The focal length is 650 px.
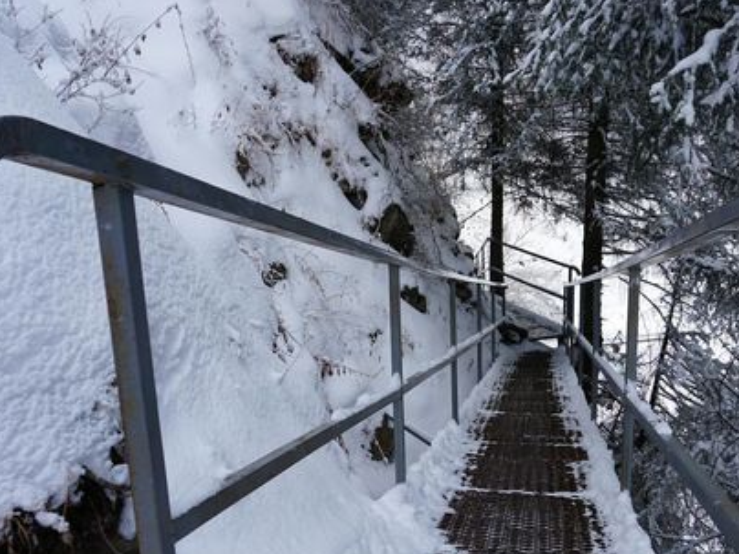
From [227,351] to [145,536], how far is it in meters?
1.64

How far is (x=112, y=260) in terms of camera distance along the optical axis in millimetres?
1116

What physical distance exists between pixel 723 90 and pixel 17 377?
362 centimetres

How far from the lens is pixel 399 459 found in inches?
115

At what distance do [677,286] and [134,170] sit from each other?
675cm

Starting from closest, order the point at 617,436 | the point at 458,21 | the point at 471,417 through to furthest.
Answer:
the point at 471,417 < the point at 617,436 < the point at 458,21

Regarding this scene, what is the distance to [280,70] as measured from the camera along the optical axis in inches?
265

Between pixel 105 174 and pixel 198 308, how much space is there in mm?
1781

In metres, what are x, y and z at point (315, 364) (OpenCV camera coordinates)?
(-0.36, 0.60, 4.48)

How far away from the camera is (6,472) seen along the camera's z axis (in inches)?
63.8

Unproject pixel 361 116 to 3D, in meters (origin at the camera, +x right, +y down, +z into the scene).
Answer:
(-0.08, -1.93, 7.83)

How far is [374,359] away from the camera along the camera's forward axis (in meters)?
5.86

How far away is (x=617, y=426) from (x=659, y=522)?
4.61ft

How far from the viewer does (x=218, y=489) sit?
4.53 ft

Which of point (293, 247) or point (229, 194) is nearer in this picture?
point (229, 194)

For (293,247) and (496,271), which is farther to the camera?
(496,271)

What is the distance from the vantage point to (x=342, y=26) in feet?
27.6

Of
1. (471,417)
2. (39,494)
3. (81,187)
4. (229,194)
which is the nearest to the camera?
(229,194)

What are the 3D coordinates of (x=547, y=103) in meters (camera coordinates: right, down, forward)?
(2.47, -2.40, 8.73)

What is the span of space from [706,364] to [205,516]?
795cm

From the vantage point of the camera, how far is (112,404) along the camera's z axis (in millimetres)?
1954

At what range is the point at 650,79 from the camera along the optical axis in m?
4.78
